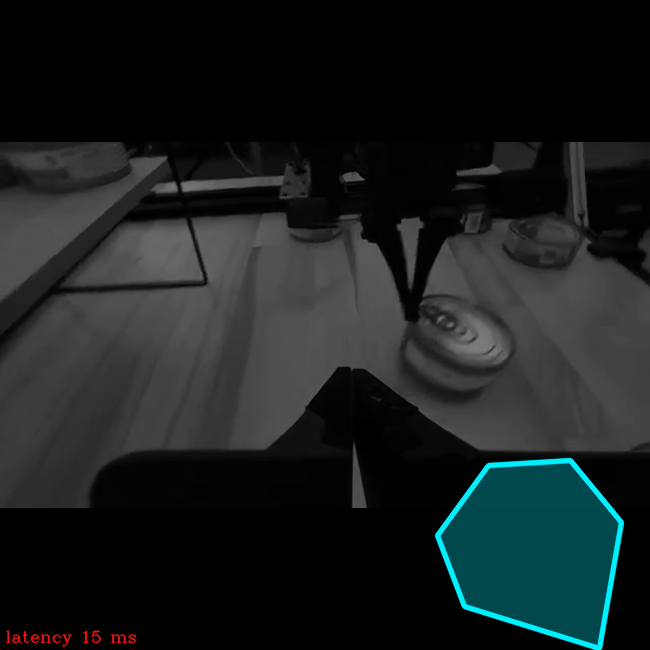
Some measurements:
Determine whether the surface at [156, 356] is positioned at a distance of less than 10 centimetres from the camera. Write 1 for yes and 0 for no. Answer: 0
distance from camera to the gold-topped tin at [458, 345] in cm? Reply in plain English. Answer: The depth is 25.1 centimetres.
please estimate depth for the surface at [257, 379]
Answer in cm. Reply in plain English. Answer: Looks like 29.9 centimetres.
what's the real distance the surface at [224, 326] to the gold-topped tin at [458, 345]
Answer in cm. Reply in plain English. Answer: They're about 23.5 centimetres apart.
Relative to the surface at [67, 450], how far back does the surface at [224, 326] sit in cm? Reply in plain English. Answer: Roughly 9.9 centimetres farther from the camera.
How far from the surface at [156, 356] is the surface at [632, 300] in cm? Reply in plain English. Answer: 50.6 centimetres
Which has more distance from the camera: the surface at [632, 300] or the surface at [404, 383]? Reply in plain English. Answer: My answer is the surface at [632, 300].
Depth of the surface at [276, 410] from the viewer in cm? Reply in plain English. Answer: The surface at [276, 410] sits about 27.4 centimetres away.
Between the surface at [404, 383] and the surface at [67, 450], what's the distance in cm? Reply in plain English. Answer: approx 27.7 centimetres
